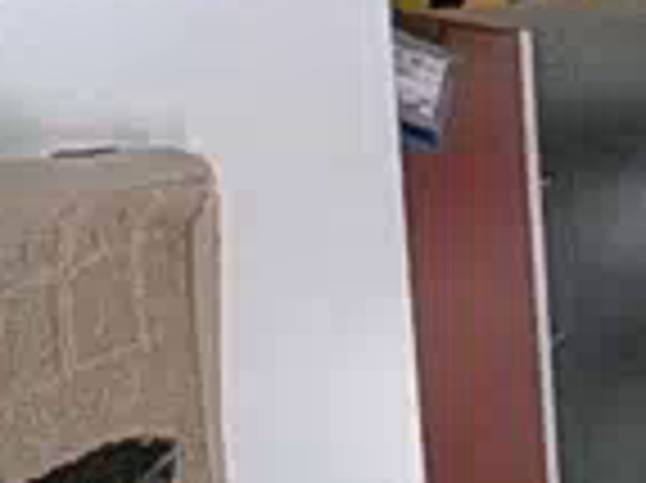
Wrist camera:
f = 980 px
Which of these two is further from the camera: the spot at pixel <304, 15>, the spot at pixel <205, 435>?
=> The spot at pixel <304, 15>.
Give me the depth of the spot at pixel <359, 209>. No need to be exact. Spell it out.
=> Forty-seven centimetres.
Estimate the camera's range to the spot at pixel <594, 241>. No need to be exact. Spell it out.
=> Three hundred sixty-four centimetres.
